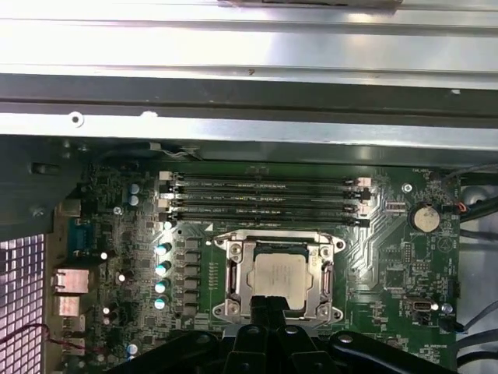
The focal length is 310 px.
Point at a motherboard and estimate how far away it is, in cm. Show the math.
Location: (179, 241)
Edge pixels: (66, 266), (457, 266)
Span in pixels = 457 - 66 = 391 px
True span ≈ 30.3 cm
Distance = focal length * true span / span in pixels = 310 * 30.3 / 391 = 24.0 cm
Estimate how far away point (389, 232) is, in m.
0.247
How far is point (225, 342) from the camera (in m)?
0.113
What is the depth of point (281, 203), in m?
0.245
